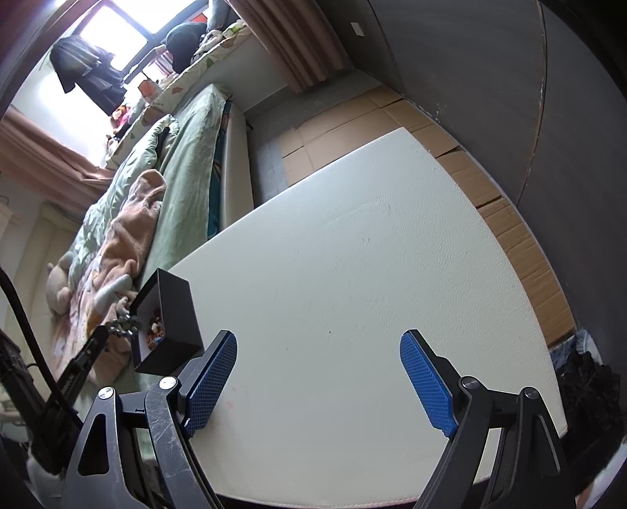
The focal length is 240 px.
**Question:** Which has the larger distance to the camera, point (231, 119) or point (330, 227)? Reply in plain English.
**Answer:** Between point (330, 227) and point (231, 119), the one that lies farther from the camera is point (231, 119).

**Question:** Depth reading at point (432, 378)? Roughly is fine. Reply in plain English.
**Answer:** The depth of point (432, 378) is 8 cm.

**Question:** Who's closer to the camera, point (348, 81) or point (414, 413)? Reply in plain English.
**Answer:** In the comparison between point (348, 81) and point (414, 413), the closer to the camera is point (414, 413).

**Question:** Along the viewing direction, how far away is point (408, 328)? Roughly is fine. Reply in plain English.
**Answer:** Seen from the camera, point (408, 328) lies at a depth of 17 cm.

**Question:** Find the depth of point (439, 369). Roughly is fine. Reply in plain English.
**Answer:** Seen from the camera, point (439, 369) lies at a depth of 8 cm.

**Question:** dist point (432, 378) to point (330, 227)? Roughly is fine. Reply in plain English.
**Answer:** The real-world distance between point (432, 378) and point (330, 227) is approximately 19 cm.

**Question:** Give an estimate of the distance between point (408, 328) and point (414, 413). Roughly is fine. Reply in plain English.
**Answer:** The straight-line distance between point (408, 328) and point (414, 413) is 7 cm.

